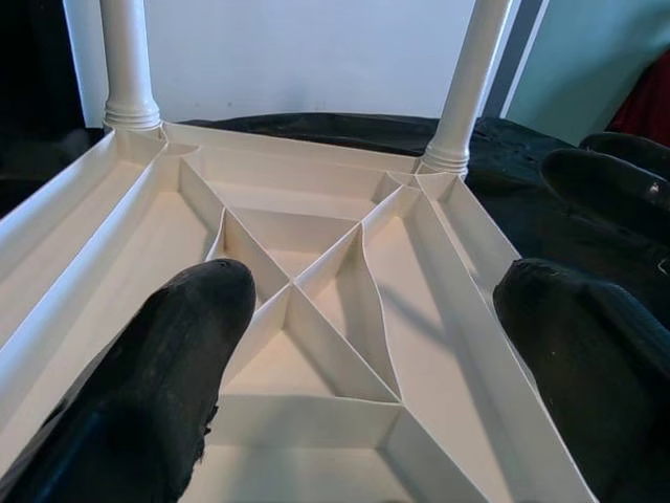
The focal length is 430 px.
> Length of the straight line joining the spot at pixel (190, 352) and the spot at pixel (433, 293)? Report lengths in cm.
Approx. 27.2 cm.
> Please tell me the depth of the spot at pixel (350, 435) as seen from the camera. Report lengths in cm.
Approx. 19.4 cm.
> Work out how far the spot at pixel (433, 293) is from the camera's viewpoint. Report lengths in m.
Approx. 0.324 m.
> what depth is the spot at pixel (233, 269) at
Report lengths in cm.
Approx. 9.7 cm.
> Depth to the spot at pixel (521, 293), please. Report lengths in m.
Approx. 0.094 m.
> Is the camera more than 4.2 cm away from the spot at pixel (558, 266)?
Yes.
